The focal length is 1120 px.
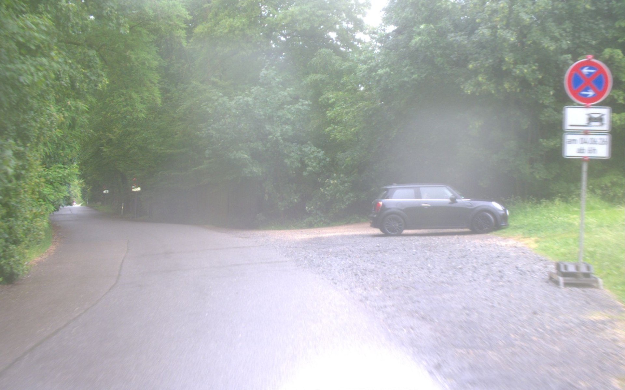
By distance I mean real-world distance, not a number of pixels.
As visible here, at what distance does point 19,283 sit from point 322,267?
18.3 feet

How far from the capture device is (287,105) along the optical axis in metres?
42.2

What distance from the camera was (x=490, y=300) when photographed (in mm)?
13793

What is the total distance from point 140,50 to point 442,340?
88.9 ft

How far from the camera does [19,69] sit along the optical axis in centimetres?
1640

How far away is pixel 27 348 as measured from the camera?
1111cm

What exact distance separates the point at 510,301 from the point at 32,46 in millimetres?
10163

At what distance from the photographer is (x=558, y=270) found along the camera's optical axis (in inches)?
685

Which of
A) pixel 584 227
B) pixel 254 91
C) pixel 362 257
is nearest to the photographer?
pixel 362 257

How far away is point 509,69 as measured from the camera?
1583 inches

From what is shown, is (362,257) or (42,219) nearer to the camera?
(42,219)

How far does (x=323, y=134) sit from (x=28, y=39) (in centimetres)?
2798

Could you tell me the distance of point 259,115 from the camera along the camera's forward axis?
42447mm

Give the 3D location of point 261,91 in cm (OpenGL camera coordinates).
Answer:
(-207, 417, -4690)

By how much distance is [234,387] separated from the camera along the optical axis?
325 inches

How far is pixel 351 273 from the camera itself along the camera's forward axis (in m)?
19.0

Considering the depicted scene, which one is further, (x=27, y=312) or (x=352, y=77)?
(x=352, y=77)

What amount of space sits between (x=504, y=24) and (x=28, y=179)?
19.1 meters

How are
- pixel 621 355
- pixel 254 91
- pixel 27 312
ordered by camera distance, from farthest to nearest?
pixel 254 91 > pixel 27 312 > pixel 621 355

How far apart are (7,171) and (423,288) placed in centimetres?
653

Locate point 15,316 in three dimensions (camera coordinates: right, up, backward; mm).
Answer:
(-3874, -1632, -14643)

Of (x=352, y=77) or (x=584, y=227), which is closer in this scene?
(x=584, y=227)

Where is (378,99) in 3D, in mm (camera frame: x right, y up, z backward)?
(2650, 3557, -43664)
